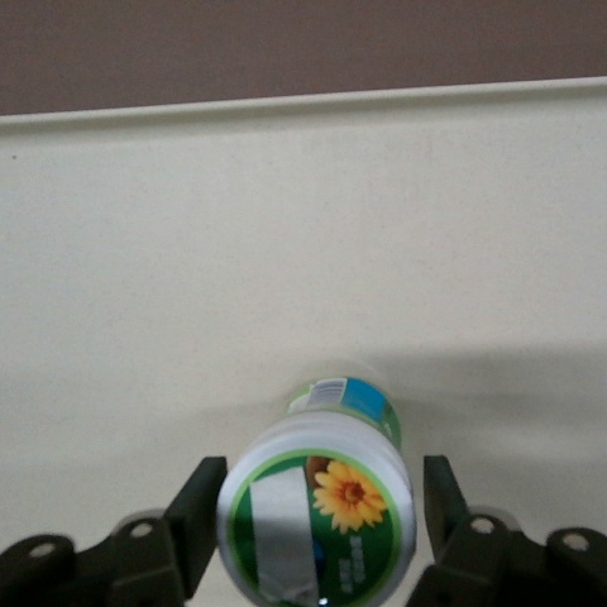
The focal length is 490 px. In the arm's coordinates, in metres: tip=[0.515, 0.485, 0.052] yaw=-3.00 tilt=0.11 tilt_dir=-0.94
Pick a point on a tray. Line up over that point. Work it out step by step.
Tray: pixel (524, 256)
Spot straight below the gripper: (326, 471)
Gap right in the image: about 0.079 m
Gap up in the image: about 0.071 m
Image right, in the arm's axes = (cos(yaw), sin(yaw)) = (cos(-3.00), sin(-3.00)) = (-0.990, -0.141)
Image up, in the arm's axes = (-sin(yaw), cos(yaw)) = (0.141, -0.990)
Move = gap right * image right + gap up * image up = 0.079 * (-0.990, -0.141) + 0.071 * (0.141, -0.990) = (-0.068, -0.081) m
New position = tip + move = (0.515, 0.485) + (-0.068, -0.081) = (0.447, 0.404) m
Distance to move = sqrt((-0.068)^2 + (-0.081)^2) = 0.106 m
Lined up before moving (within 0.02 m)? 0.106 >= 0.02, so no
